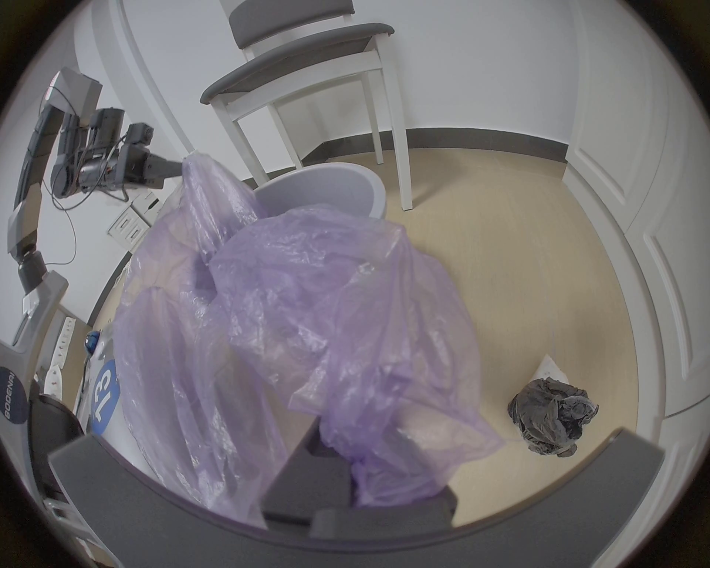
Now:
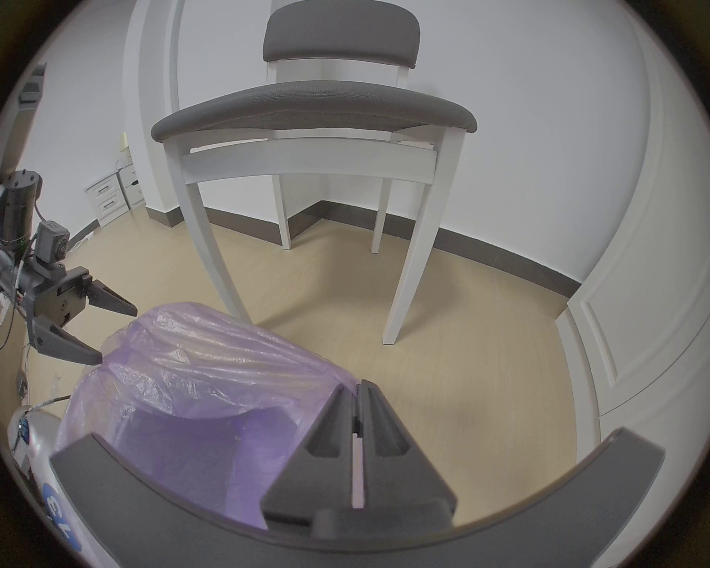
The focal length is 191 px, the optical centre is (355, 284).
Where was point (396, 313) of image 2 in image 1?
[402, 171]
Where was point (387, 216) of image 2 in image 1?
[381, 134]
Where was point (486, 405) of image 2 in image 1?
[507, 235]
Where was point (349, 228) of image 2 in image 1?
[354, 156]
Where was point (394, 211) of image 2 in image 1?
[384, 128]
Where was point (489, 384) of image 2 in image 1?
[505, 221]
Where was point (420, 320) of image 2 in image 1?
[431, 191]
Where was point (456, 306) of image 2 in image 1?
[461, 178]
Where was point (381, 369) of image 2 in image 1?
[407, 226]
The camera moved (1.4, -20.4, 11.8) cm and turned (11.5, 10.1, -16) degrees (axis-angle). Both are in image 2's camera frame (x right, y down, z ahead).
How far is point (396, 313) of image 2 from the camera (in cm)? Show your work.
Match in image 1: (402, 171)
Lens distortion: too large to triangulate
Estimated depth ≈ 35.2 cm
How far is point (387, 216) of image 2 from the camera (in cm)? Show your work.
Match in image 1: (381, 134)
Lens distortion: too large to triangulate
Estimated depth ≈ 76.5 cm
